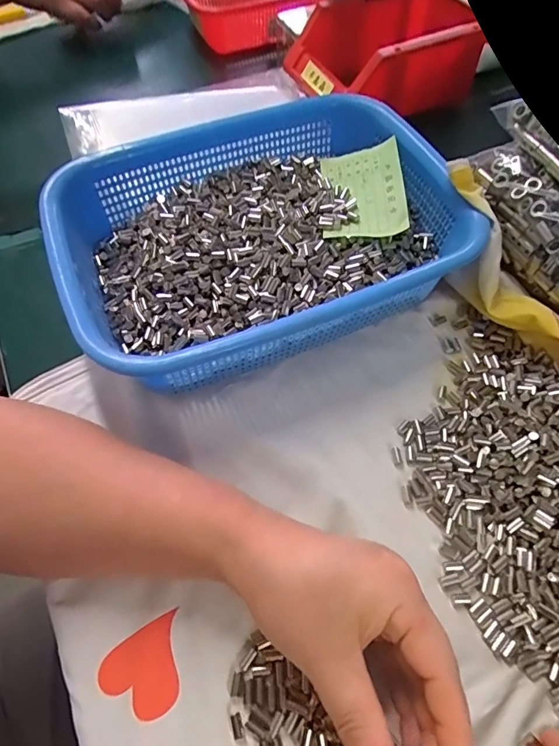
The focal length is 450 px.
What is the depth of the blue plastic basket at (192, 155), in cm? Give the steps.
Edge pixels: (76, 341), (489, 220)
Real span: about 32.6 cm
Span in the image = sqrt((489 - 76)^2 + (341 - 220)^2) = 430 px
Distance = focal length * real span / span in the image = 450 * 32.6 / 430 = 34.1 cm
